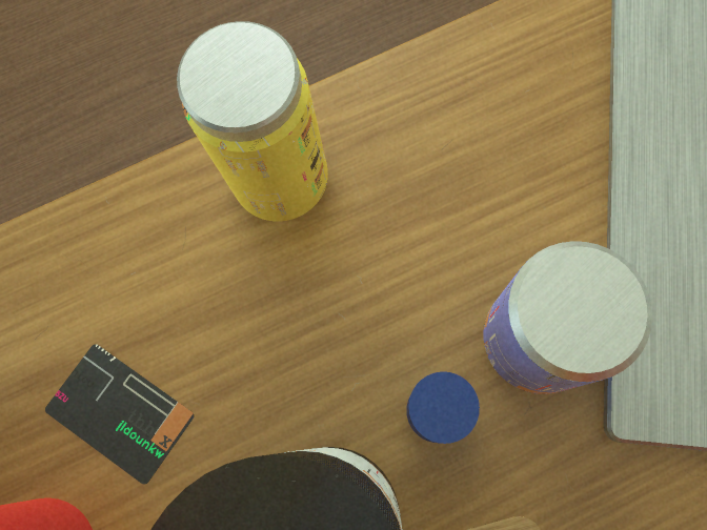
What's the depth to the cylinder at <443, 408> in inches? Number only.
15.8
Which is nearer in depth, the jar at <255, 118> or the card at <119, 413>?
jar
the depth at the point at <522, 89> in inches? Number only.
20.1
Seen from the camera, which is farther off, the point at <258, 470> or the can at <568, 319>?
can at <568, 319>
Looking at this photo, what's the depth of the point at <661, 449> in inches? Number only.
17.6
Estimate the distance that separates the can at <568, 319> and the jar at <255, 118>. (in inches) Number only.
7.4
